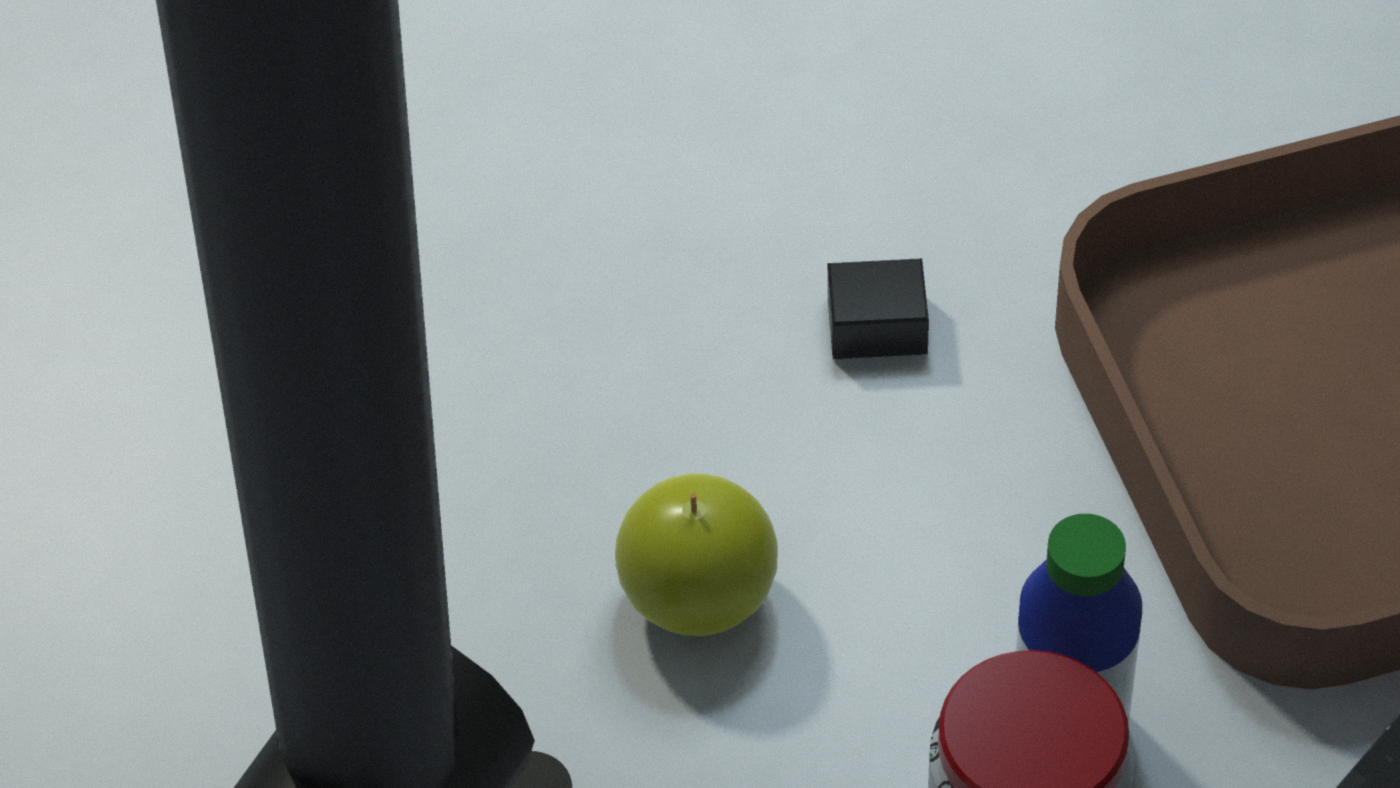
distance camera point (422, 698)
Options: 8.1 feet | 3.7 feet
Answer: 3.7 feet
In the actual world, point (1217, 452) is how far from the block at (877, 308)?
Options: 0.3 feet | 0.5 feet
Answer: 0.5 feet
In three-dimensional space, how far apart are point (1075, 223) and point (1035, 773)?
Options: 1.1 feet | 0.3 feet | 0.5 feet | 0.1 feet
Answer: 1.1 feet
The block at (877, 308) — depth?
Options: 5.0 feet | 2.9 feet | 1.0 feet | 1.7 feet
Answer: 5.0 feet
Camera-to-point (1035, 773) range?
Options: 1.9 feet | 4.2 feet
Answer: 4.2 feet
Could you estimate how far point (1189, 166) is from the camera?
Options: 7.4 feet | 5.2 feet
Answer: 5.2 feet
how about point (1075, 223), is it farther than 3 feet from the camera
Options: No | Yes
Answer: Yes
